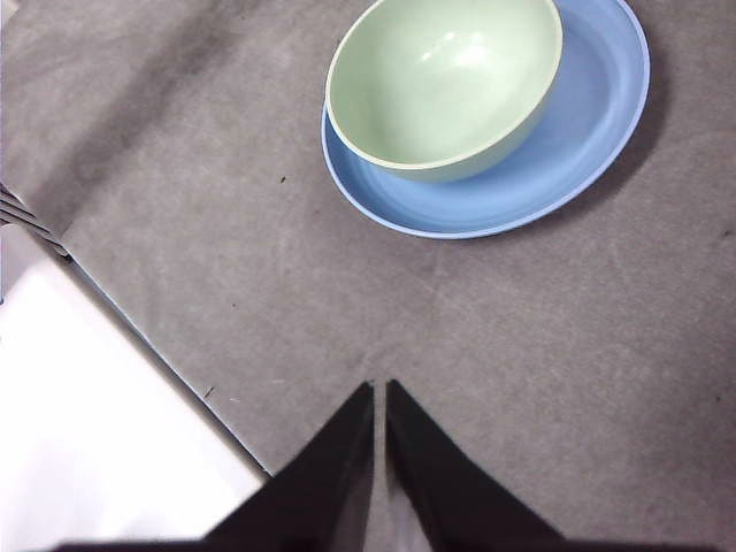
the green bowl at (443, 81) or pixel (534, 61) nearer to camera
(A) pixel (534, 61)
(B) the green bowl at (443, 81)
A
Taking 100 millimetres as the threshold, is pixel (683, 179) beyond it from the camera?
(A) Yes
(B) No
A
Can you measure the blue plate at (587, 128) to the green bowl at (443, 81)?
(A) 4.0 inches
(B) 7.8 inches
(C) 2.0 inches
A
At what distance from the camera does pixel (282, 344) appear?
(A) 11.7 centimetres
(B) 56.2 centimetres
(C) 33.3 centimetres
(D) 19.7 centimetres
C
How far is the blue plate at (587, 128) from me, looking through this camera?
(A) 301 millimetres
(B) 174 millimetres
A
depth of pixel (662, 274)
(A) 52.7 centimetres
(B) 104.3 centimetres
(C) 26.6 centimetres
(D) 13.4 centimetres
C
